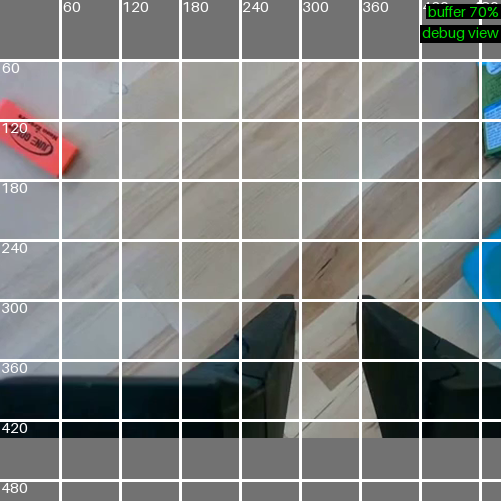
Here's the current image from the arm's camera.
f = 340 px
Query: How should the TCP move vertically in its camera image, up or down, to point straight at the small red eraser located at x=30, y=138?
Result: up
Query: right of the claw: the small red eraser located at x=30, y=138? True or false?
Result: false
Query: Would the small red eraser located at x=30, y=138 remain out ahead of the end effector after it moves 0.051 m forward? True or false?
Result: true
